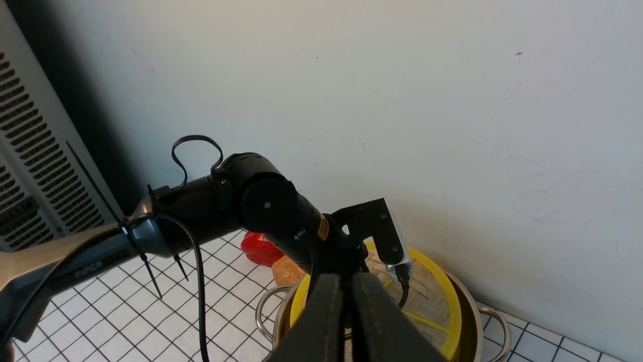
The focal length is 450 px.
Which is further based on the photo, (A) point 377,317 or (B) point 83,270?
(B) point 83,270

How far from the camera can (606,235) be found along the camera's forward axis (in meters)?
0.509

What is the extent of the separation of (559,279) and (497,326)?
0.399 ft

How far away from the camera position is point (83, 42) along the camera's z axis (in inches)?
38.33

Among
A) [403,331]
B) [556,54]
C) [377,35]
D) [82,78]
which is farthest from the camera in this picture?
[82,78]

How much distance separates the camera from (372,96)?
590 millimetres

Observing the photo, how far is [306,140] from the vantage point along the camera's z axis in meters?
0.725

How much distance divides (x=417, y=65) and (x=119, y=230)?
35.7cm

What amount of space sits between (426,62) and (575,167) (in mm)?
195

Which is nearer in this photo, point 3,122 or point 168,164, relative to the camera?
point 3,122

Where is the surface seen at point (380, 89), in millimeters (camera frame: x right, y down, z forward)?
(62, -126, 576)

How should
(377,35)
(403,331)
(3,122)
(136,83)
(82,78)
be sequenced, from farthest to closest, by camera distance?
(82,78) → (136,83) → (3,122) → (377,35) → (403,331)

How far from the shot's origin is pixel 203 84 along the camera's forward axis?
31.62 inches

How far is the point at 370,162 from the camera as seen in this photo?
66.8 centimetres

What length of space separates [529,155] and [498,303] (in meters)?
0.275

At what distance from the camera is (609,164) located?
1.511 feet

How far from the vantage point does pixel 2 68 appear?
81.7 centimetres

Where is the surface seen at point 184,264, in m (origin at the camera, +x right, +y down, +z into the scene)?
(-0.287, 0.148, 0.894)

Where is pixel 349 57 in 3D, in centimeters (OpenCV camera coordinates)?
(2.4, -16.6, 57.4)

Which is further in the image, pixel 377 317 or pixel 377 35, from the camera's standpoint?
pixel 377 35

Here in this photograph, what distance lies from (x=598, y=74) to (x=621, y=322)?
32.8 cm

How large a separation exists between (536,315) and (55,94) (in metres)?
0.954

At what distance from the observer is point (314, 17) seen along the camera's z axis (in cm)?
57.1
